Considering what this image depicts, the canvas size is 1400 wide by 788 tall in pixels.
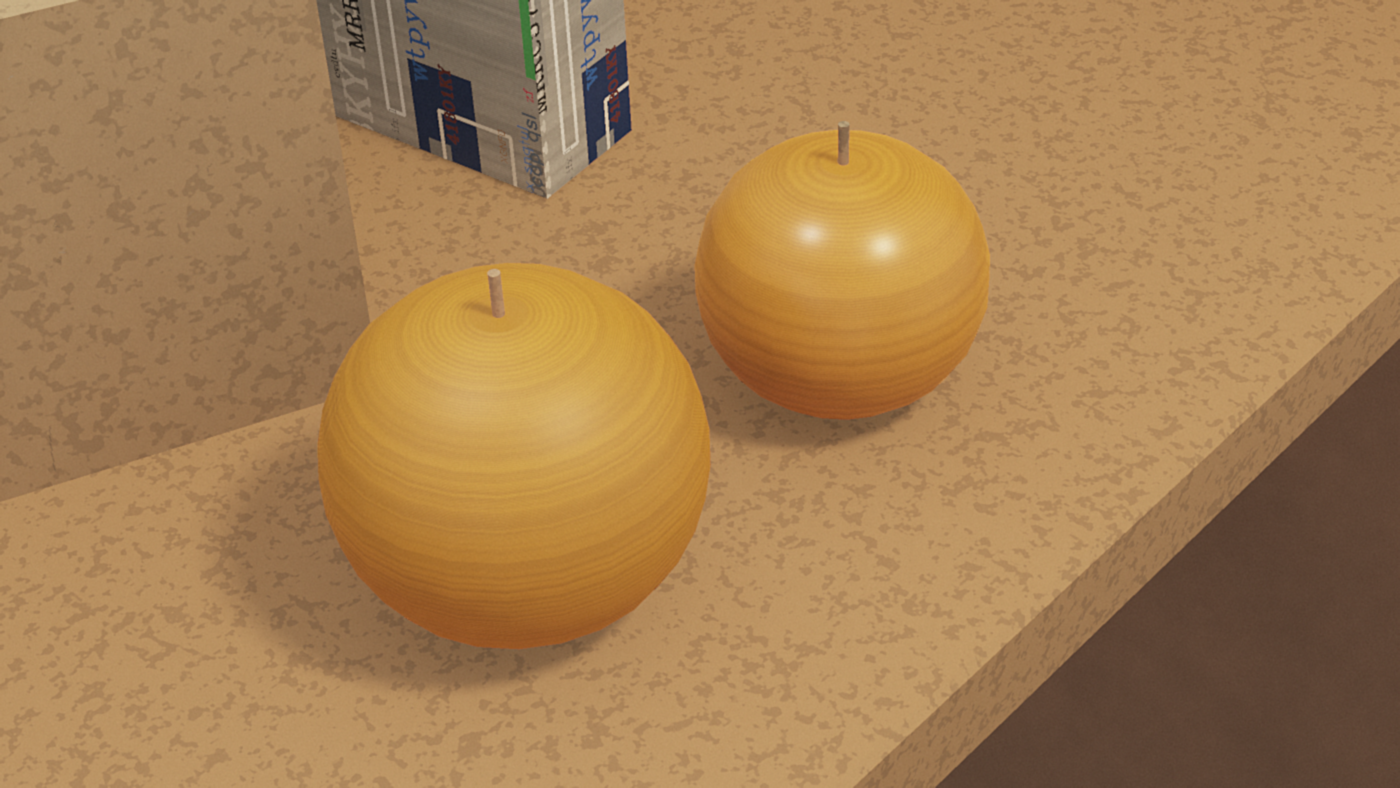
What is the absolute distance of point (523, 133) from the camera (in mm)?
578

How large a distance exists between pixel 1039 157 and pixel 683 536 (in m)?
0.20

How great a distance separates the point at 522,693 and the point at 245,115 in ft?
0.45

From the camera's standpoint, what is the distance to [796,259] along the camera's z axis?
1.562 feet

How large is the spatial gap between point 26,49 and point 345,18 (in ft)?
0.53

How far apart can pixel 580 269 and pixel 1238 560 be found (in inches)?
14.67

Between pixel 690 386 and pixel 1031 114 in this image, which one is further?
pixel 1031 114

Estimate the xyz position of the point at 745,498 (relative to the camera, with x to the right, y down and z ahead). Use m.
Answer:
(0.010, 0.024, 0.497)

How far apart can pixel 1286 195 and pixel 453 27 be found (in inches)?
8.83

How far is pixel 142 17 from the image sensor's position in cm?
44.8

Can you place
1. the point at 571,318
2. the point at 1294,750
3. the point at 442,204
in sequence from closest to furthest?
the point at 571,318 → the point at 442,204 → the point at 1294,750

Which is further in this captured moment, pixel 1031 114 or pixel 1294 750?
pixel 1294 750

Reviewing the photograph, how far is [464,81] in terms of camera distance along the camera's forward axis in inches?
22.84

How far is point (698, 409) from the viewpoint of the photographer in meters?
0.45

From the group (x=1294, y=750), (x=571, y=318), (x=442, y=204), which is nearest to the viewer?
(x=571, y=318)

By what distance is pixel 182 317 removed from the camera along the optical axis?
0.49 metres

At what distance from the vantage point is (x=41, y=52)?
44.3cm

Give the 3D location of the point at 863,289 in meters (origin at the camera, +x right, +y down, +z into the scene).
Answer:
(0.036, -0.023, 0.474)

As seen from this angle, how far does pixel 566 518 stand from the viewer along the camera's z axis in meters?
0.42

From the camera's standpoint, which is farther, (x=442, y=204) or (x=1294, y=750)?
(x=1294, y=750)

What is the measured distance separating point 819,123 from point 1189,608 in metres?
0.34

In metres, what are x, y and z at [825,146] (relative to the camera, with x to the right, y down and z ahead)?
(0.028, -0.056, 0.493)

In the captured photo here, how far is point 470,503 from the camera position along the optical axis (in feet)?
1.36
